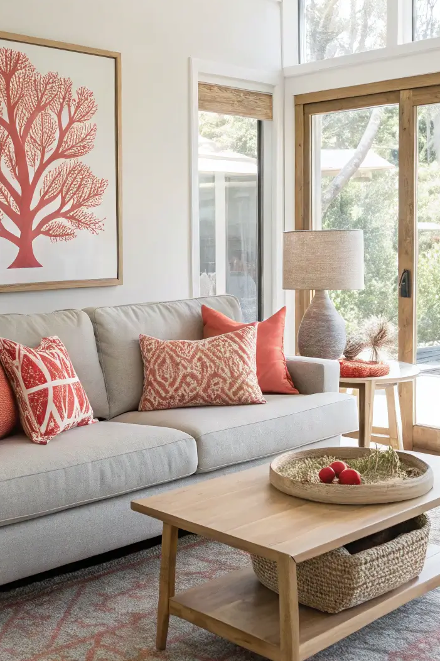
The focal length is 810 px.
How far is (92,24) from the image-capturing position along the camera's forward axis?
13.3ft

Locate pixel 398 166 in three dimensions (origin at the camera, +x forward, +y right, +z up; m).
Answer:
(4.63, 1.02, 0.94)

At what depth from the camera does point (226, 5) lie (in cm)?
473

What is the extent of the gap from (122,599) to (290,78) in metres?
3.55

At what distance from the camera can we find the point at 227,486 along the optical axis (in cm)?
246

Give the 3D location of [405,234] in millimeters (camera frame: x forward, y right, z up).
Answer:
(4619, 1054, 549)

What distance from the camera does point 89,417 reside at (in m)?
3.13

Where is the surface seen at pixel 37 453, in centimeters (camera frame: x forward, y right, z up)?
(262, -59, -40)

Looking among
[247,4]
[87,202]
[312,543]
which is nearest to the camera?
[312,543]

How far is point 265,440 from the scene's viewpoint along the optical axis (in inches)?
129

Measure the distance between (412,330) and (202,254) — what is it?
1286mm

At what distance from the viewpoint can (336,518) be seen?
7.12ft

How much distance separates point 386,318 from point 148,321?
5.55 feet

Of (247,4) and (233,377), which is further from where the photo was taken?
(247,4)

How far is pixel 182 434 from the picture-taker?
302 centimetres

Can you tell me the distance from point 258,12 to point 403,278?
187 centimetres

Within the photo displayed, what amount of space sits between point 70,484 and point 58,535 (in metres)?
0.16

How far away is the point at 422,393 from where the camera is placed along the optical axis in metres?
4.67

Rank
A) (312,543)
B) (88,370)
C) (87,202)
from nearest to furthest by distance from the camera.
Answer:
(312,543)
(88,370)
(87,202)

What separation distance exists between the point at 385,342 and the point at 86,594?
7.72 feet

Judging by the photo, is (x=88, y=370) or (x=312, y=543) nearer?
(x=312, y=543)

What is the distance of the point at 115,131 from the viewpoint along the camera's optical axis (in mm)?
4144

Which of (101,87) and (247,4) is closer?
(101,87)
